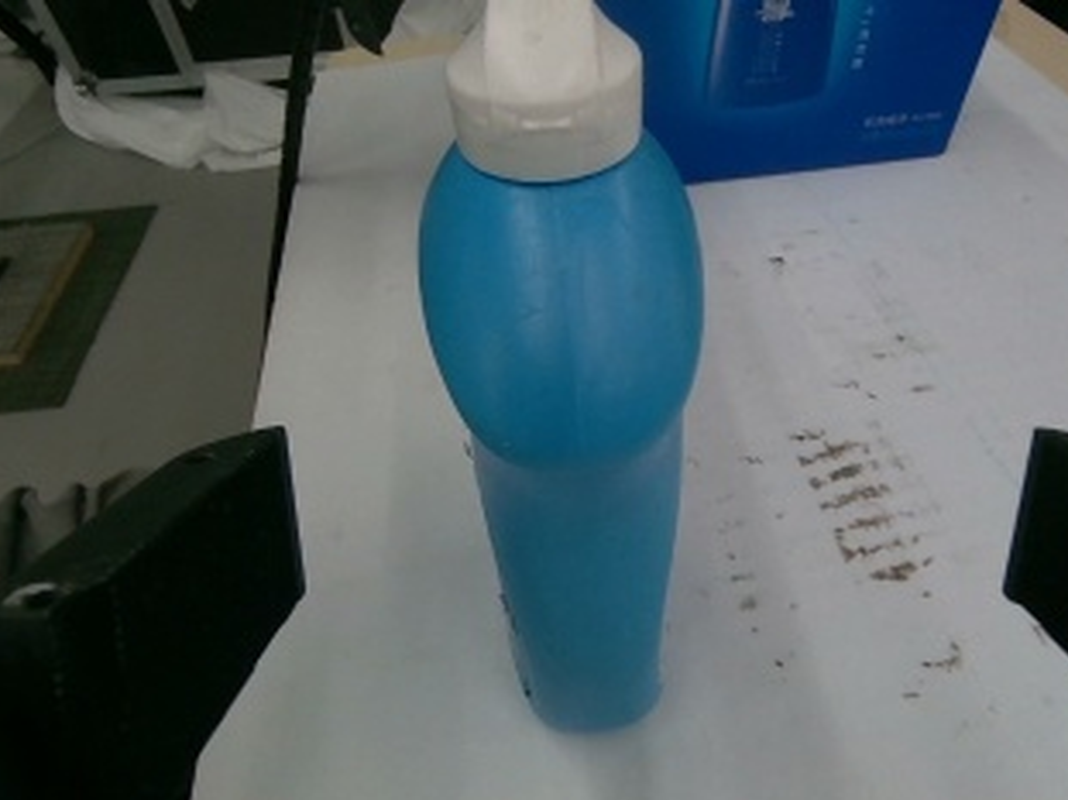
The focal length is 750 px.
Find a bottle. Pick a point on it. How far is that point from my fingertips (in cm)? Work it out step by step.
Where the fingertips would meet: pixel (641, 455), depth ≈ 11.2 cm
Bottle: pixel (571, 396), depth ≈ 12.2 cm
Forward = object depth - fingertip depth = 12.2 - 11.2 = 1.0 cm
Right of the fingertips ≈ -1.1 cm
Down from the fingertips ≈ -0.9 cm
Straight-line distance = sqrt(forward^2 + right^2 + down^2) = sqrt(1.0^2 + (-1.1)^2 + (-0.9)^2) = 1.7 cm
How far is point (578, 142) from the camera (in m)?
0.118
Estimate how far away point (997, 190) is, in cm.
42.0
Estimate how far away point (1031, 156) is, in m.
0.442
